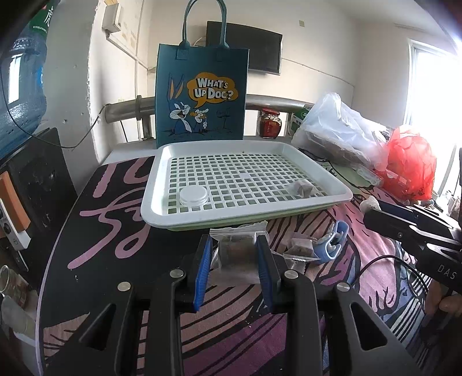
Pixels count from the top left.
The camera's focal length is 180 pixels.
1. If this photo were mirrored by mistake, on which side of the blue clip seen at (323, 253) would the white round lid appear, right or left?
Right.
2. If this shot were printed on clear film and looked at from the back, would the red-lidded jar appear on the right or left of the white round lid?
Left.
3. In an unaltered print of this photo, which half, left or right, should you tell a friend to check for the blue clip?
Right.
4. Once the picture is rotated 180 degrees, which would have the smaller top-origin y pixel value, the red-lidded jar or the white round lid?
The white round lid.
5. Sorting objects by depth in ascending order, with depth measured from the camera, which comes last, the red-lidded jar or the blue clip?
The red-lidded jar.
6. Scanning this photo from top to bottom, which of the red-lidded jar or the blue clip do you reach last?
The blue clip.
